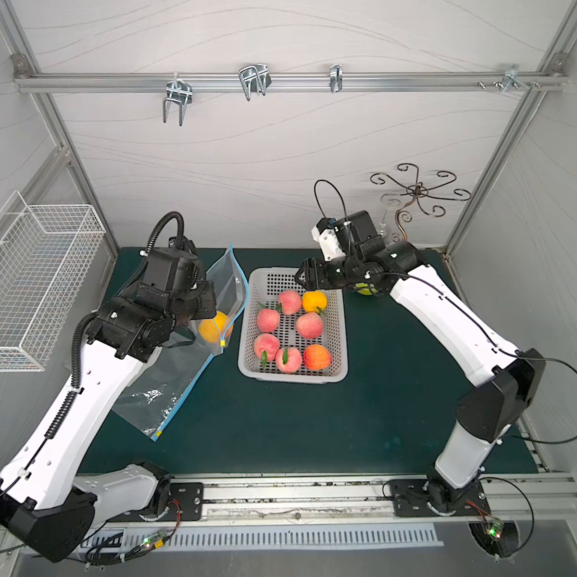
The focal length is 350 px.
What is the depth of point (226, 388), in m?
0.92
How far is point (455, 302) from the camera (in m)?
0.51
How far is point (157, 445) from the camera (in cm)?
82.7
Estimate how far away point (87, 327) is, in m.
0.45
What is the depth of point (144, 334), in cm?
44.4
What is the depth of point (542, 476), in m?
0.81
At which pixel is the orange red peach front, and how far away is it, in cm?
(317, 357), 90.3 cm
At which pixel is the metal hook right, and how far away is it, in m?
(510, 77), 0.780 m
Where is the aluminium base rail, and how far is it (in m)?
(324, 496), 0.765 m
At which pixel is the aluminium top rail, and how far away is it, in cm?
(480, 82), 80.1 cm
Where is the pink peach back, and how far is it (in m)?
(290, 301), 1.016 m
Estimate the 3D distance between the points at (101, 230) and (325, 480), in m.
0.77
